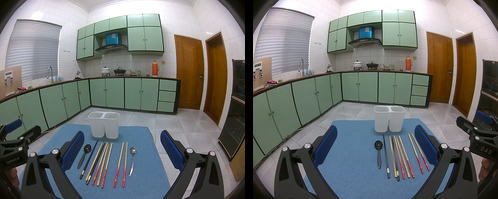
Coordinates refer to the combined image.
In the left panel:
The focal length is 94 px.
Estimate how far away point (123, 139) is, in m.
0.45
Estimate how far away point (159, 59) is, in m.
2.07
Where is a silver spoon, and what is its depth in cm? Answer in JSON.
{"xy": [132, 159], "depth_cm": 32.2}
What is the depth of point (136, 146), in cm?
40.1
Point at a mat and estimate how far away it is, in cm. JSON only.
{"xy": [142, 153], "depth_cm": 35.4}
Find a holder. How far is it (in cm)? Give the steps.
Location: (103, 124)
Edge pixels: (89, 124), (118, 125)
Span in the image = sqrt((118 - 89)^2 + (125 - 124)^2) = 29 px
Real span ≈ 14.1 cm
Distance from the camera = focal length * real span / span in the image = 94 * 14.1 / 29 = 45.7 cm
